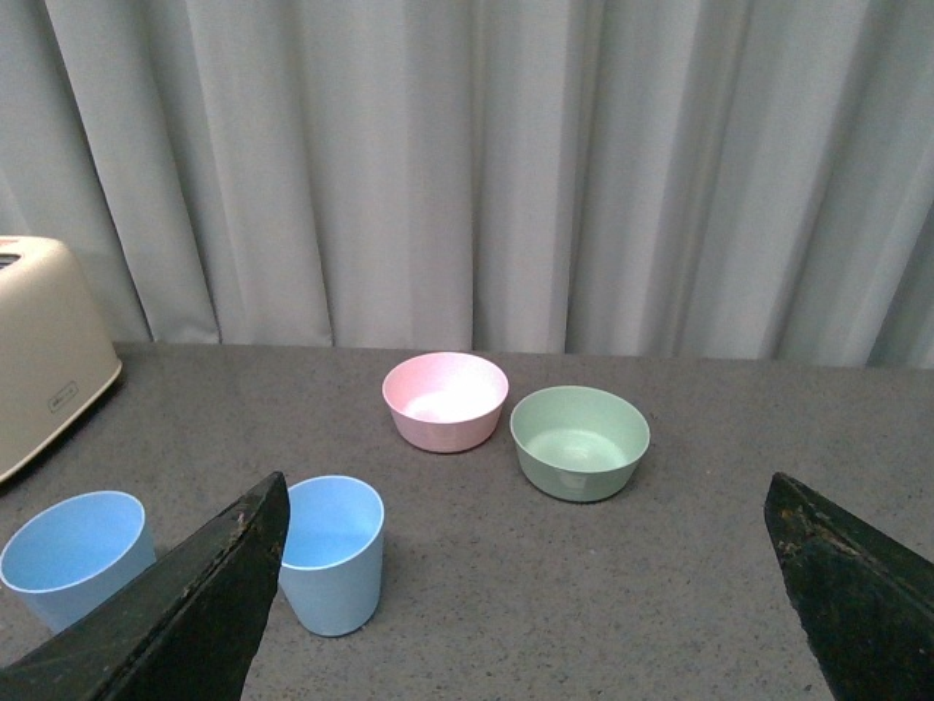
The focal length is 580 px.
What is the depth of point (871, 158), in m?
0.602
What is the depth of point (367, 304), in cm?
69.2
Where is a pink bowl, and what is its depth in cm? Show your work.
Location: (445, 397)
Opposite edges: (387, 402), (502, 402)
Size in pixels = 502 - 387 = 115 px
True size: about 11.2 cm
Depth = focal length * true size / size in pixels = 580 * 11.2 / 115 = 56.5 cm
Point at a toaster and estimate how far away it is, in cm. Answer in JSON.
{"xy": [60, 361], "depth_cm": 54.8}
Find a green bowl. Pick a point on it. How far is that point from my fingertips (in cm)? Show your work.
Where the fingertips would meet: at (513, 488), depth: about 10.0 cm
Green bowl: at (581, 437), depth: about 55.1 cm
Forward = object depth - fingertip depth = 55.1 - 10.0 = 45.1 cm
Right of the fingertips: about 10.0 cm
Down from the fingertips: about 5.3 cm
Straight-line distance = sqrt(forward^2 + right^2 + down^2) = sqrt(45.1^2 + 10.0^2 + 5.3^2) = 46.5 cm
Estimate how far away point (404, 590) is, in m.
0.412
